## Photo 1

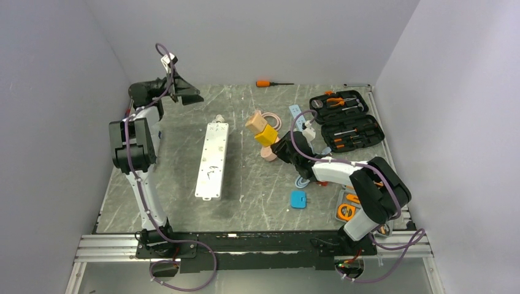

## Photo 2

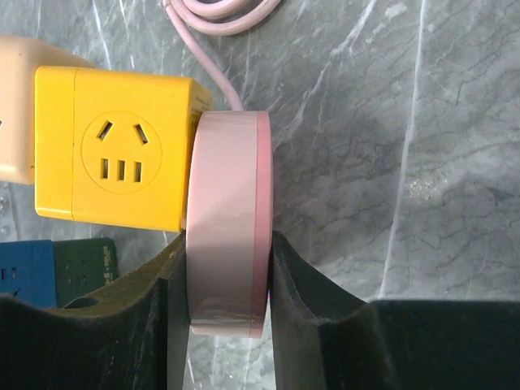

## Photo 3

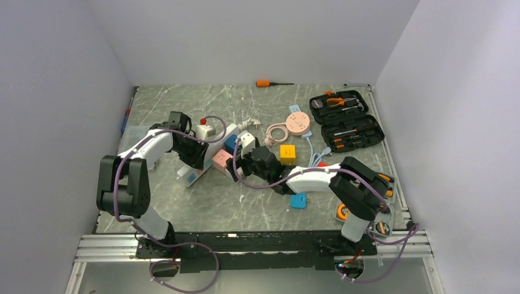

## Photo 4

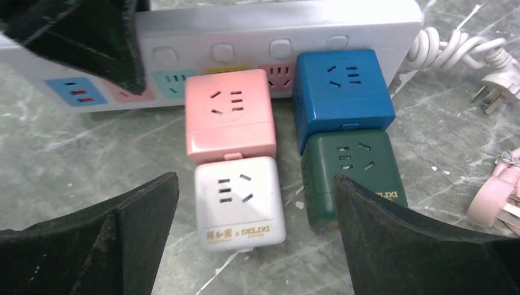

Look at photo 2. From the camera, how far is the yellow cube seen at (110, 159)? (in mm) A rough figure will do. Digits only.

127

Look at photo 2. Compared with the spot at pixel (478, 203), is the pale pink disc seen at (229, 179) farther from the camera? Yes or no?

No.

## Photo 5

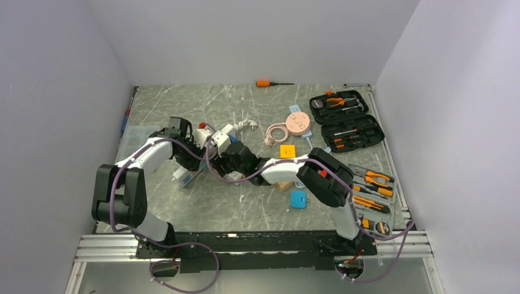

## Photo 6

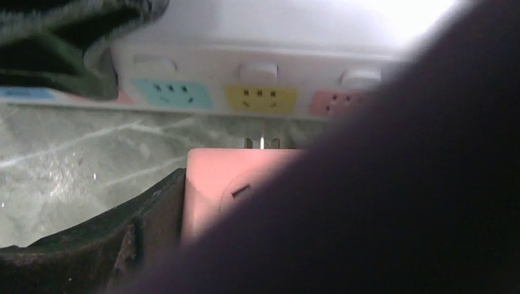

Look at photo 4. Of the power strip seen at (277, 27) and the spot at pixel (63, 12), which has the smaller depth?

spot at pixel (63, 12)

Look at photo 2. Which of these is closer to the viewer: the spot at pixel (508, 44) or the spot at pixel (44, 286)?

spot at pixel (508, 44)

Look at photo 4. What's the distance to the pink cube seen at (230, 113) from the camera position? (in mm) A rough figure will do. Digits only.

180

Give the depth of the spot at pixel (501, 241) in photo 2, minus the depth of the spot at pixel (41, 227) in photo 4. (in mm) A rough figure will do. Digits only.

66

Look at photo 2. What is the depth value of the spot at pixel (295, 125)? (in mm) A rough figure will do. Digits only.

197

